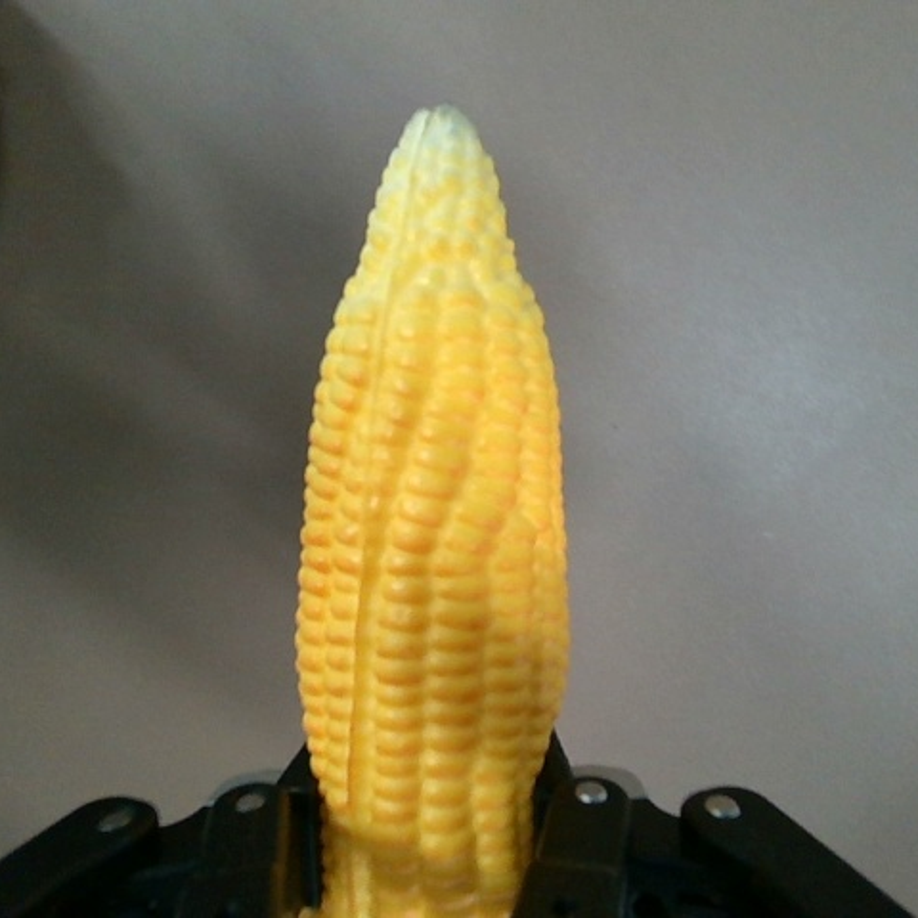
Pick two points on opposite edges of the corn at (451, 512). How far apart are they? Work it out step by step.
True size ≈ 3.9 cm
Edge pixels: (306, 512), (563, 512)
Size in the image = 563 - 306 = 257 px
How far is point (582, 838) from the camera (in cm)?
10.2
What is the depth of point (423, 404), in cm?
10.2
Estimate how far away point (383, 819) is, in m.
0.106
